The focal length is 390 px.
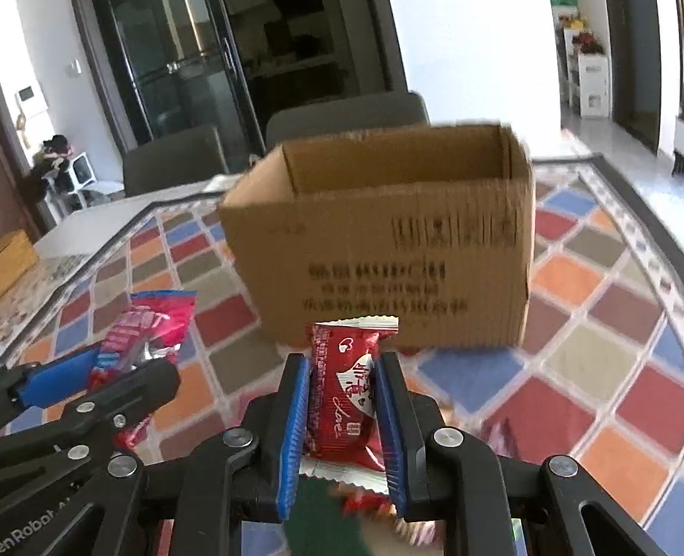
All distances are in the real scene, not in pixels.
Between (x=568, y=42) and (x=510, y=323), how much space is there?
12.424ft

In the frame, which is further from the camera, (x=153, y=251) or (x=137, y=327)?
(x=153, y=251)

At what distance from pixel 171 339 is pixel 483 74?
1.45m

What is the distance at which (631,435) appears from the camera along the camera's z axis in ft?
0.66

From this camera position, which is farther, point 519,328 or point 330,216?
point 519,328

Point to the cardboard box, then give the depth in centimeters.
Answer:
[386, 241], 25.4 centimeters

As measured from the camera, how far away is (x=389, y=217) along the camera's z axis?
9.50 inches

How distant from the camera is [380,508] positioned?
0.20 m

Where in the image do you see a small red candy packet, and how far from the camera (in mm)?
[343, 393], 115 mm

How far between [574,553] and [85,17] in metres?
2.34

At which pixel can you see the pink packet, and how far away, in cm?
(148, 330), 14.9 cm

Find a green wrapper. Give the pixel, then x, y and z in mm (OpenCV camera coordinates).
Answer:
(330,537), at (-7, 161, 200)

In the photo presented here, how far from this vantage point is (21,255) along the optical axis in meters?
0.72

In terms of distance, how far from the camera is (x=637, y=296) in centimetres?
29.5

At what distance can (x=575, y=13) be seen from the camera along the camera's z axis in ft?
8.55

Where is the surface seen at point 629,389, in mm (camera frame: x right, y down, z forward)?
(222, 89, 229)

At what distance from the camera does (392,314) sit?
0.30m

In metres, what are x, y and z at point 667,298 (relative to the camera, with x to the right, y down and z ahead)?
(0.319, 0.024, 0.280)

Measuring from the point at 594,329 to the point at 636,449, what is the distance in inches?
4.79

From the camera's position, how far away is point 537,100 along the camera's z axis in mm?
1223

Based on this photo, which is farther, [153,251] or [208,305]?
[153,251]
